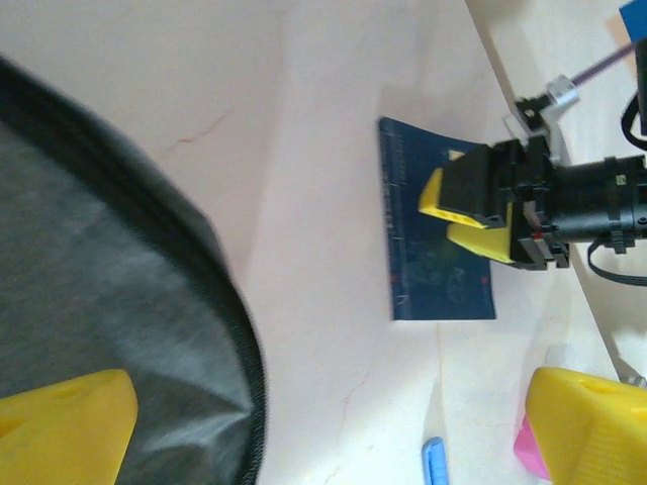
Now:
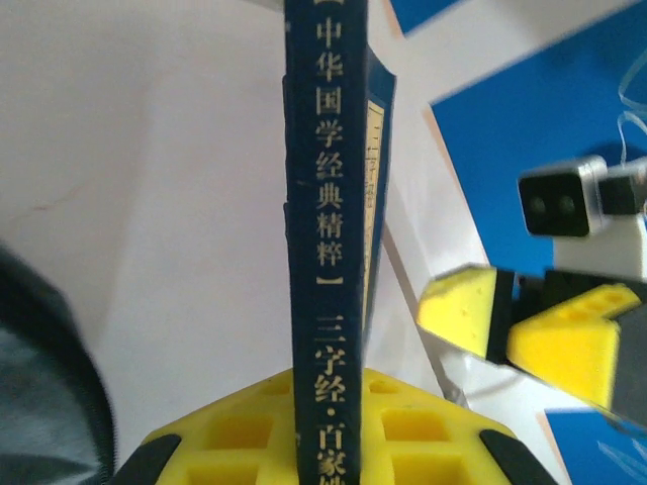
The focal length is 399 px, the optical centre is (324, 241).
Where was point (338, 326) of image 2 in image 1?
moved
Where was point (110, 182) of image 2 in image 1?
[251, 114]
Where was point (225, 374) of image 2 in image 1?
[371, 327]
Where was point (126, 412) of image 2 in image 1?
[273, 356]
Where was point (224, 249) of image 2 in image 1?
[368, 190]
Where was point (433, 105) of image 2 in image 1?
[621, 8]
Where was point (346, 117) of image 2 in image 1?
moved
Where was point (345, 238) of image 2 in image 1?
moved
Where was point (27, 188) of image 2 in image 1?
[174, 119]
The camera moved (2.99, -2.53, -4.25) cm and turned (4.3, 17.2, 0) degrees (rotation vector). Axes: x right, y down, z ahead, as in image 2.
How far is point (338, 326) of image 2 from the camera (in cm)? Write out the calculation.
Match in image 1: it moved, so can't triangulate
Depth by eye ≈ 5.2 cm
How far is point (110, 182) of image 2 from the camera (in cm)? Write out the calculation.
Match in image 1: (251, 114)
Lens distortion: small
Without the rotation = (251, 114) rotated by (-4.3, -17.2, 0) degrees = (119, 135)
Disparity in y = 135 - 182 = -47 px
Pixels from centre = 135 - 241 = -106 px
Depth = (focal length * move down - pixels from centre * move ahead) / disparity = (399 * (-2.53) - (-106) * (-4.25)) / (-47) = (-1009.47 - 450.5) / (-47) = -1459.97 / (-47) = 31.1 cm
